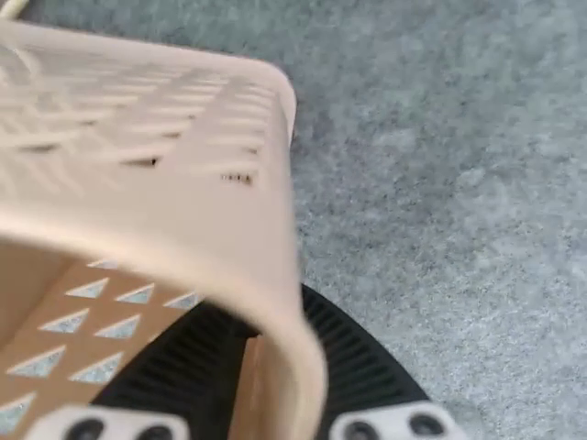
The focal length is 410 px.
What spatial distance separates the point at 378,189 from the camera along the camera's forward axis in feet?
0.671

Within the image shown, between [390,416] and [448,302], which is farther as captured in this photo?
[448,302]

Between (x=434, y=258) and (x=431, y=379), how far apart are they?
0.085 meters

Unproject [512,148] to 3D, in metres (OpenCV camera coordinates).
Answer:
(0.099, -0.034, 0.194)

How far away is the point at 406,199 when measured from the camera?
206mm

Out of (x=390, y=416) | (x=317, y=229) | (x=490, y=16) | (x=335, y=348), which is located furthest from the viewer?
(x=317, y=229)

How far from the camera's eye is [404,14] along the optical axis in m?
0.175

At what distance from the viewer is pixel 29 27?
180 millimetres

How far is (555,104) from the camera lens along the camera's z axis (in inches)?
7.37

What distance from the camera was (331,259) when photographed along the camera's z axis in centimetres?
22.0

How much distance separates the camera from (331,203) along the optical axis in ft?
0.682

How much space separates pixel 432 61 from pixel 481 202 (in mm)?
72

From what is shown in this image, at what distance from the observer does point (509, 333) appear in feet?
0.772

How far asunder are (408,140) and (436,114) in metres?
0.017

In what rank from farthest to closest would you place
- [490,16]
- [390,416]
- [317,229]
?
[317,229]
[490,16]
[390,416]

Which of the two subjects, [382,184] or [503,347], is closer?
[382,184]

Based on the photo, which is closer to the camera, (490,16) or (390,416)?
(390,416)

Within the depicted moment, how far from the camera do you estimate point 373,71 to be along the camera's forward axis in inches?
7.26

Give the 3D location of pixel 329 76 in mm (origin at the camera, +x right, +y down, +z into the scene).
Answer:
(13, -64, 185)

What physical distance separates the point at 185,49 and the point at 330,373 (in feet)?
0.497

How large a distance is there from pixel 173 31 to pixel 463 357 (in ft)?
0.755

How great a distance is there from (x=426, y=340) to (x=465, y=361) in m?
0.029

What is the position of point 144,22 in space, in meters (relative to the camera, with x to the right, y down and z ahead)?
(-0.068, -0.085, 0.179)
